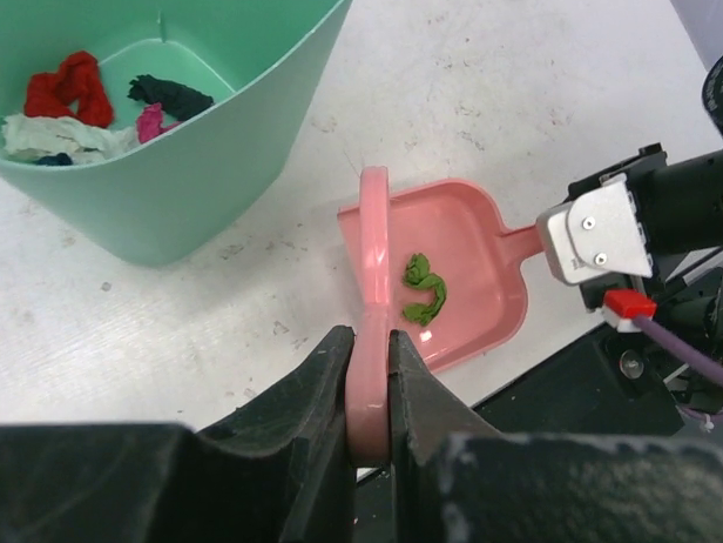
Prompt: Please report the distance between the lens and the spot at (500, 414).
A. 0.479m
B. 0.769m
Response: A. 0.479m

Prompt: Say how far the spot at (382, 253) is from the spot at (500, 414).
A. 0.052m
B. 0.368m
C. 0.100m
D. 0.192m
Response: B. 0.368m

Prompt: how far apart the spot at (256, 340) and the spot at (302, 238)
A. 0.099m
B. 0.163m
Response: A. 0.099m

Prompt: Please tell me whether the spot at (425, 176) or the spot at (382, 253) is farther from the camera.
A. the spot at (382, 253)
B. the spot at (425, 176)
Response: B. the spot at (425, 176)

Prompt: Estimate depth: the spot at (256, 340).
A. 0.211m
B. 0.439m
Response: B. 0.439m

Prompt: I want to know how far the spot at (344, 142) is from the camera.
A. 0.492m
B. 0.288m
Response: A. 0.492m

